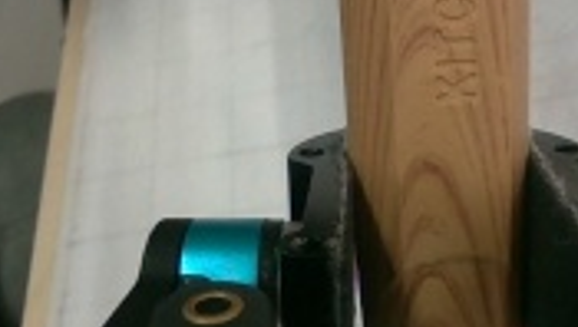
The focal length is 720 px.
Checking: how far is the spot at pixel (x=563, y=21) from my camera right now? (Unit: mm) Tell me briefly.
208 mm.

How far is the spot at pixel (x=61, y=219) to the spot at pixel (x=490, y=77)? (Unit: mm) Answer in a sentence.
It comes to 159 mm.

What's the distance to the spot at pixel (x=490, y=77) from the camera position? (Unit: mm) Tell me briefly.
83 mm from the camera.

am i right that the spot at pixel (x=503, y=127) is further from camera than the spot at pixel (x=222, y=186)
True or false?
False

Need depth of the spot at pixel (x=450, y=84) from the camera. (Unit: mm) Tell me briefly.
Around 82 mm.

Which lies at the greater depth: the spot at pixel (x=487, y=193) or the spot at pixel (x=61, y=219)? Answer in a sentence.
The spot at pixel (x=61, y=219) is the farther one.

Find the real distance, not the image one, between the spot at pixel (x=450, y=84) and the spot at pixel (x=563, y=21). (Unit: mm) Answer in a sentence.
I'd say 145 mm.

